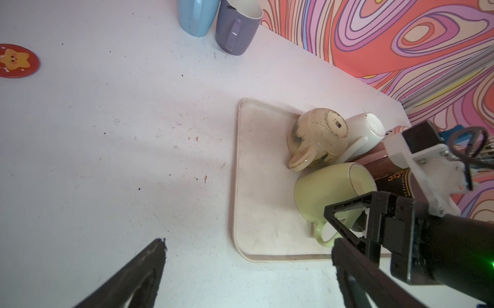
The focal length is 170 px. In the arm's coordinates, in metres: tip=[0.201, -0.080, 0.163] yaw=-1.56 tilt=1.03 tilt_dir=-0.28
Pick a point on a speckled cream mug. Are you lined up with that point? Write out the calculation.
Speckled cream mug: at (318, 136)
Where the gripper would land if it went straight down: (193, 251)
Offset right in the picture ~ 0.168 m
Offset up in the picture ~ 0.156 m
Picture right, in the arm's axes = (cos(yaw), sin(yaw)) = (cos(-1.56), sin(-1.56)) = (0.011, -1.000)
Picture up, in the arm's axes = (-sin(yaw), cos(yaw)) = (1.000, 0.011)
Move = offset right * picture right + offset up * picture up = 0.168 * (0.011, -1.000) + 0.156 * (1.000, 0.011) = (0.158, -0.166) m
Goal = tip + move = (0.201, -0.080) + (0.158, -0.166) = (0.359, -0.246) m
Length of the move = sqrt(0.158**2 + (-0.166)**2) = 0.229 m
Lined up (within 0.02 m)? 0.229 >= 0.02, so no
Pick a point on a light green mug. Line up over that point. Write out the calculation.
Light green mug: at (338, 182)
Where the gripper would land if it went straight down: (193, 251)
Offset right in the picture ~ 0.173 m
Offset up in the picture ~ 0.078 m
Picture right, in the arm's axes = (cos(yaw), sin(yaw)) = (cos(-1.56), sin(-1.56)) = (0.011, -1.000)
Picture up, in the arm's axes = (-sin(yaw), cos(yaw)) = (1.000, 0.011)
Move = offset right * picture right + offset up * picture up = 0.173 * (0.011, -1.000) + 0.078 * (1.000, 0.011) = (0.080, -0.172) m
Goal = tip + move = (0.201, -0.080) + (0.080, -0.172) = (0.281, -0.252) m
Length of the move = sqrt(0.080**2 + (-0.172)**2) = 0.190 m
Lined up already (within 0.02 m)? 0.190 >= 0.02, so no
